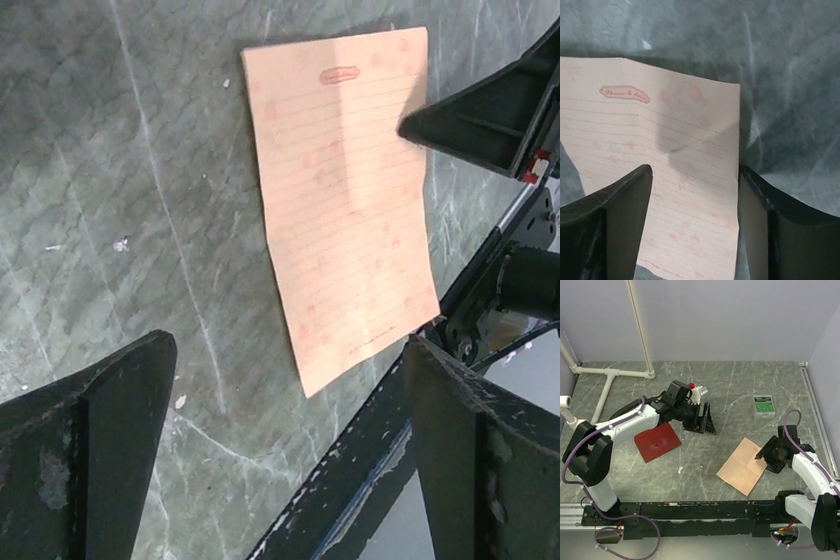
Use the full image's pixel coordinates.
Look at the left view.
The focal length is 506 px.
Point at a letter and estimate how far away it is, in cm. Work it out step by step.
Position in the image: (344, 188)
Endpoints: (333, 39), (372, 356)
Size in pixels = √((372 - 333)² + (356 - 39)²) = 319 px
Real size ≈ 21.9 cm
Distance from the camera = focal length · real size / size in pixels = 506 · 21.9 / 319 = 34.7 cm
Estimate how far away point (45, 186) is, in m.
0.212
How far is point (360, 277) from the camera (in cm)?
35.4
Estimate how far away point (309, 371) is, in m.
0.344
